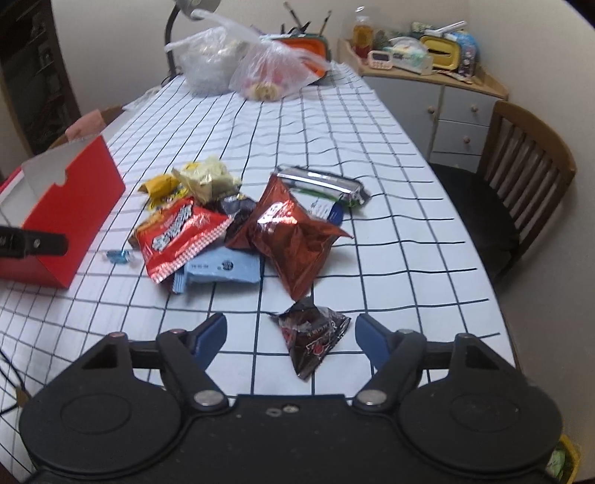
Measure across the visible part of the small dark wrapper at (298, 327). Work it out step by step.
Real size: about 4.9 cm
Edge pixels: (281, 313), (329, 351)
Apparent size = sqrt((329 - 281)^2 + (351 - 313)^2) = 61 px
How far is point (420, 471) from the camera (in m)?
0.03
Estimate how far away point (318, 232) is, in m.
0.24
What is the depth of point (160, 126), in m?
0.56
